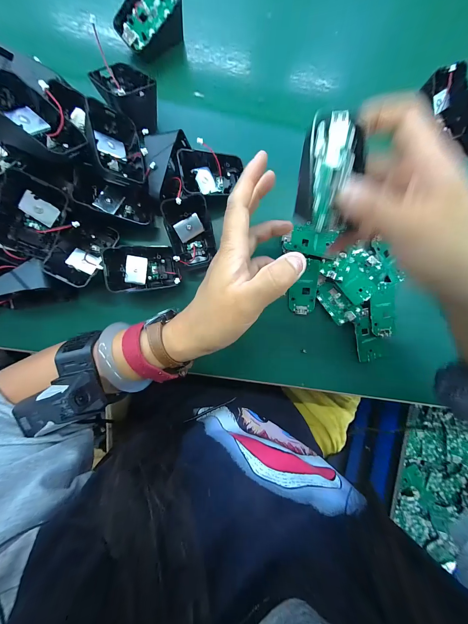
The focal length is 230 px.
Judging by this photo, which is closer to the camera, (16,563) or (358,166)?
(16,563)

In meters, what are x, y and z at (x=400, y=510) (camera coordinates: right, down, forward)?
(0.347, 0.414, 0.482)

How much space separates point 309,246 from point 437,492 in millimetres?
626

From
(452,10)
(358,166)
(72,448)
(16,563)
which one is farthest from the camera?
(452,10)

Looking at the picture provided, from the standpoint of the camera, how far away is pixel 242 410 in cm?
29.4

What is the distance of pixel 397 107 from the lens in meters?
0.144

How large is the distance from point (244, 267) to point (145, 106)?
0.666 ft

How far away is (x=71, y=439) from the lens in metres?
0.190

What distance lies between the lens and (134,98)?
219mm

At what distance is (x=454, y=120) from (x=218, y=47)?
28.4cm

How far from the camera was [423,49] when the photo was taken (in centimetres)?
52.6

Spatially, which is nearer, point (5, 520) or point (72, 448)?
point (5, 520)

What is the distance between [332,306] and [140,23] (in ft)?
1.176

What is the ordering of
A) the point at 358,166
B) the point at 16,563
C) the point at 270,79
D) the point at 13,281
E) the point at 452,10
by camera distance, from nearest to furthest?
the point at 16,563 < the point at 358,166 < the point at 13,281 < the point at 270,79 < the point at 452,10

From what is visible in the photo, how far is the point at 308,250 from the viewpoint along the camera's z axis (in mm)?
263

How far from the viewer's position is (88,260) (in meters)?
0.241

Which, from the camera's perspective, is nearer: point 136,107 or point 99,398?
point 99,398

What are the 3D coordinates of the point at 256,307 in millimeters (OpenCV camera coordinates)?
(15, -3, 153)

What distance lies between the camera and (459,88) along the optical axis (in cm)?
25.5

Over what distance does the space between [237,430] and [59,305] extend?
0.791 feet

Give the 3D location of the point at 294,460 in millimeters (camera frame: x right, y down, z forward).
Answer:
(62, 153, 236)

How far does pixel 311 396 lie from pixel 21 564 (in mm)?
399

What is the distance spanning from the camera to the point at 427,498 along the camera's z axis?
485 millimetres
